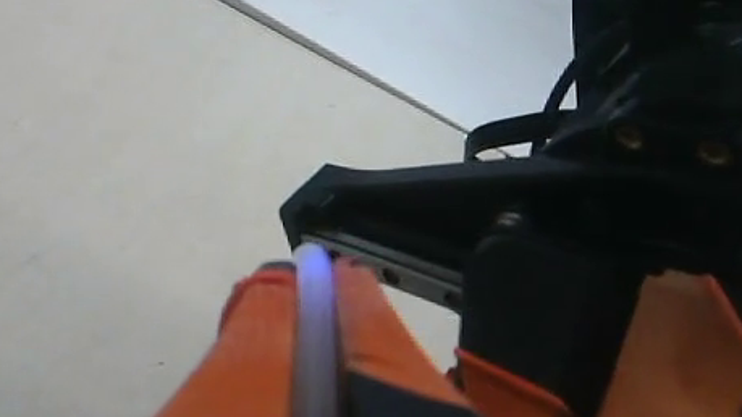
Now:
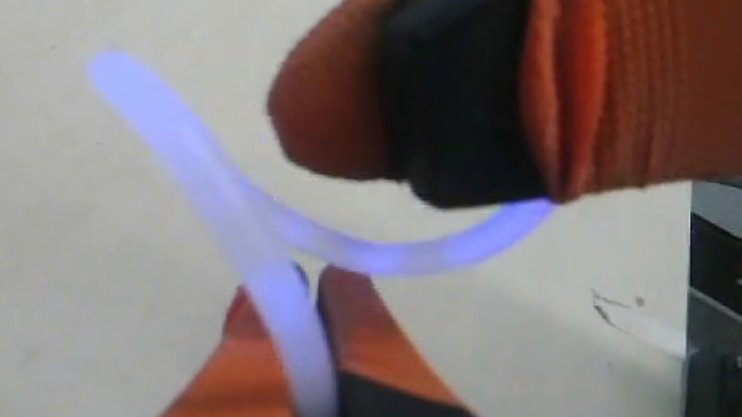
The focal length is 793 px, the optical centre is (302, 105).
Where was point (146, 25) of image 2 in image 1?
out of view
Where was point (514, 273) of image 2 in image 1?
hidden
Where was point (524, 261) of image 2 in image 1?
hidden
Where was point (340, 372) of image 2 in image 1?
on the gripper
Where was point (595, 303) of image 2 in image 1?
hidden
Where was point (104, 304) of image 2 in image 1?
out of view
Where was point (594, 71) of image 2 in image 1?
moved
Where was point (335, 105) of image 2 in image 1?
moved
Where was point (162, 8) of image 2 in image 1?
out of view
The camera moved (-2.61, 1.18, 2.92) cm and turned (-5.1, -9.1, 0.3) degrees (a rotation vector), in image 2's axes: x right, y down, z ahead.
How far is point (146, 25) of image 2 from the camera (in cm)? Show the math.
Match in image 1: out of view, so can't triangulate
Depth ≈ 47.5 cm
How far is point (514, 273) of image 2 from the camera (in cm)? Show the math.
Match in image 1: hidden, so can't triangulate
Depth ≈ 41.2 cm
